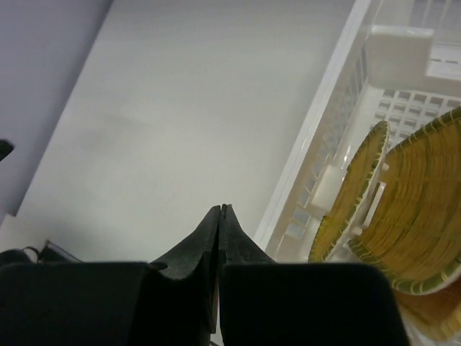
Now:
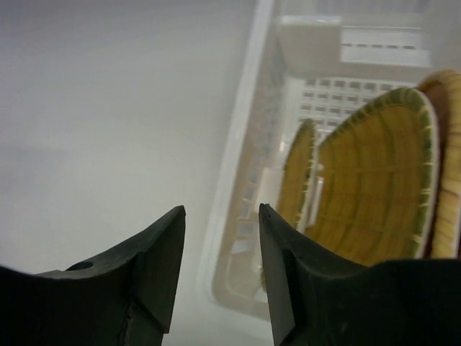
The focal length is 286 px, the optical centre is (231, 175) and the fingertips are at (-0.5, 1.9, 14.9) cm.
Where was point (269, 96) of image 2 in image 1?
[346, 100]
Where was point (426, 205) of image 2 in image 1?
out of view
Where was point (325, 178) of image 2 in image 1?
[388, 184]
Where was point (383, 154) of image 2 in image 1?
[454, 164]
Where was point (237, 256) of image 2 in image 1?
[288, 239]
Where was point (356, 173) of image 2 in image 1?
[422, 181]
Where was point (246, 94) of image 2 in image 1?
[324, 96]
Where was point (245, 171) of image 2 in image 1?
[310, 164]
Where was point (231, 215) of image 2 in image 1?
[291, 200]
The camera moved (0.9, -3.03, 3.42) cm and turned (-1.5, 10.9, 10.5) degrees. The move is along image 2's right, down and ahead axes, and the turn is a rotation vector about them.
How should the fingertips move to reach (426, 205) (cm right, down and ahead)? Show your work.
In image 1: out of view, so can't triangulate
Depth ≈ 16.4 cm
Right of the camera = (x − centre x) × depth ÷ focal length = (426 − 231) × 16.4 ÷ 286 = 11.2 cm
Down from the camera = (y − centre y) × depth ÷ focal length = (205 − 175) × 16.4 ÷ 286 = 1.7 cm
From the fingertips = (right, down, depth) − fingertips = (11.2, 1.7, 16.4) − (-0.5, 1.9, 14.9) = (11.7, -0.2, 1.5) cm
Between the fingers? no
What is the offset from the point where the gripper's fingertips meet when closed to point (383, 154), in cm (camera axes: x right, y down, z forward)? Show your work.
In image 1: (454, 164)
Lens distortion: small
Without the rotation = (454, 164) rotated by (1.5, -10.9, -10.5) degrees = (372, 127)
Shift in y = 127 − 154 = -27 px
Pixels from centre = 127 − 175 = -48 px
Depth = (focal length × move down − pixels from centre × move ahead) ÷ shift = (286 × (-3.03) − (-48) × 3.42) ÷ (-27) = (-866.58 − (-164.16)) ÷ (-27) = -702.42 ÷ (-27) = 26.0 cm
Right of the camera = (x − centre x) × depth ÷ focal length = (383 − 231) × 26.0 ÷ 286 = 13.8 cm
Down from the camera = (y − centre y) × depth ÷ focal length = (154 − 175) × 26.0 ÷ 286 = -1.9 cm
From the fingertips = (right, down, depth) − fingertips = (13.8, -1.9, 26.0) − (-0.5, 1.9, 14.9) = (14.3, -3.8, 11.1) cm
Between the fingers? no
